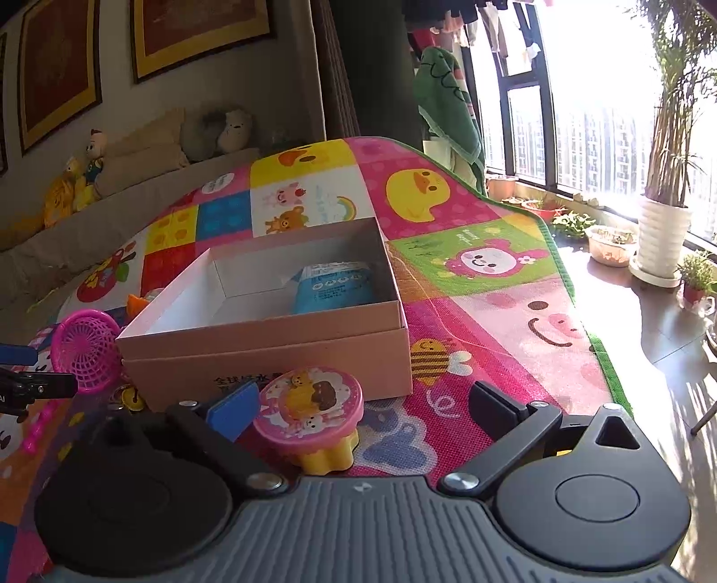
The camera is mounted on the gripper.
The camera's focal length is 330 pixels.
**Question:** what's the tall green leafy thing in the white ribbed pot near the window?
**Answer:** a potted plant

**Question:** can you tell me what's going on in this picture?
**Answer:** a robot gripper is facing an open box and a few small items on a colorful cartoon mat, in a sunny room with a sofa, plants and big windows.

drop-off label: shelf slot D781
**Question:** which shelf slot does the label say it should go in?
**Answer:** slot D781

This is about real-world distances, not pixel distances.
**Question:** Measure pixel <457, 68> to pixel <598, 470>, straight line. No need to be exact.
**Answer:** 173 cm

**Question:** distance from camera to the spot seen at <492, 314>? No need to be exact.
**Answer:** 29 cm

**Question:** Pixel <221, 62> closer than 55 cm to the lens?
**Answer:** no

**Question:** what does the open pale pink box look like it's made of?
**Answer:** cardboard

